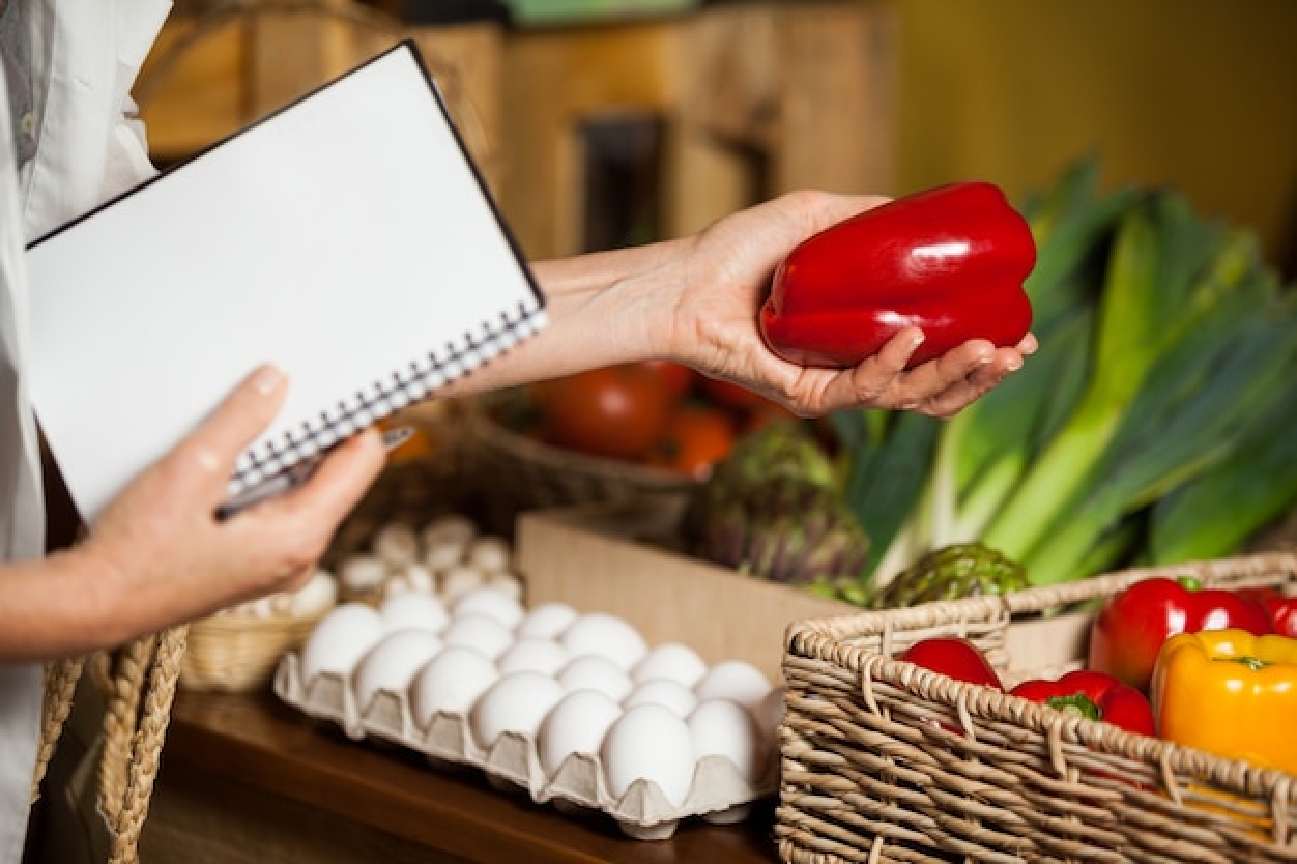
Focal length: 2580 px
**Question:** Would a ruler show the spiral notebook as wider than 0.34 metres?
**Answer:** Nope

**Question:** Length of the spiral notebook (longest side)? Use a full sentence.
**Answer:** At its longest, the spiral notebook measures roughly 0.23 metres.

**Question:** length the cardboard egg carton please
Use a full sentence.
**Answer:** A ruler laid along the cardboard egg carton would read about 0.27 metres.

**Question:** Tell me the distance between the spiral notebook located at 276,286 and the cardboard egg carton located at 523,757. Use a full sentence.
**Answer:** The vector from the spiral notebook located at 276,286 to the cardboard egg carton located at 523,757 has a length of 0.34 metres.

